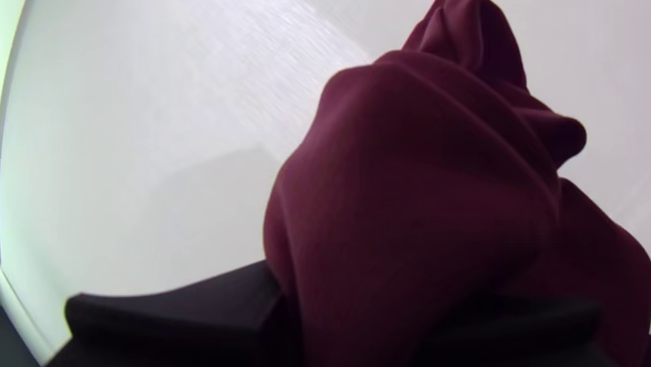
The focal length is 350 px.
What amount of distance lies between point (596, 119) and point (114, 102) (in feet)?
1.944

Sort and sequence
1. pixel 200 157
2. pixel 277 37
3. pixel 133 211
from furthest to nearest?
pixel 133 211
pixel 200 157
pixel 277 37

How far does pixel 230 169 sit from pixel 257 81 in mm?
107

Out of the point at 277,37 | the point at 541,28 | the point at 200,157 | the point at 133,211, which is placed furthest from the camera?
the point at 133,211

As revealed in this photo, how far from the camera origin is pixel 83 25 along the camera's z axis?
0.405m

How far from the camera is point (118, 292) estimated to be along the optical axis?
55.7 centimetres

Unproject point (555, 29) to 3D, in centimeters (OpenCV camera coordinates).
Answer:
(21.0, -13.8, 24.1)

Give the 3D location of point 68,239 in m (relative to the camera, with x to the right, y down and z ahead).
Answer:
(-0.544, 0.128, 0.577)

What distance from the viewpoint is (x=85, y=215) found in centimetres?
52.4

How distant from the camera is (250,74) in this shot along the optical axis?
34.7 centimetres

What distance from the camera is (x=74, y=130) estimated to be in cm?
47.1

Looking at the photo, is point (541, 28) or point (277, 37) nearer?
point (541, 28)

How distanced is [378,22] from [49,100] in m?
0.599

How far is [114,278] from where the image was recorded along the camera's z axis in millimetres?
547

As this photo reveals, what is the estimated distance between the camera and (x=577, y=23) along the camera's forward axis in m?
0.231

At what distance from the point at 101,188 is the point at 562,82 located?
2.093 ft

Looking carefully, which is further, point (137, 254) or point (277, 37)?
point (137, 254)

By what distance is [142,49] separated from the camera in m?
0.381

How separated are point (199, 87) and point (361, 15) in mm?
200

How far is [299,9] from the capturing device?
0.311 meters

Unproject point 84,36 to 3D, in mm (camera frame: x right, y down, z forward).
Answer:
(-383, -224, 410)

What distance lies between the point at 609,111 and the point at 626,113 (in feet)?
0.073

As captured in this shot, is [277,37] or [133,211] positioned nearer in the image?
[277,37]
